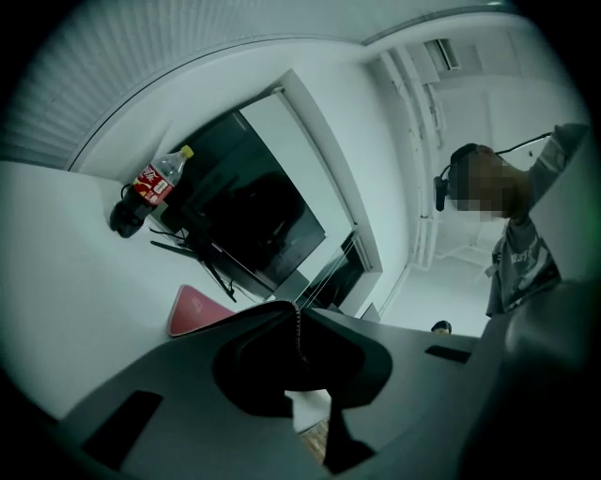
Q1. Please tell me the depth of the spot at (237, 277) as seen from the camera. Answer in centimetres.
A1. approximately 62.7 centimeters

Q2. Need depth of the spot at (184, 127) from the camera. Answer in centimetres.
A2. approximately 46.8 centimeters

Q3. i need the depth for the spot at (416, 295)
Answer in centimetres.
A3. approximately 222.3 centimeters

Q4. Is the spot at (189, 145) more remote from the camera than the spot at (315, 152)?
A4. no

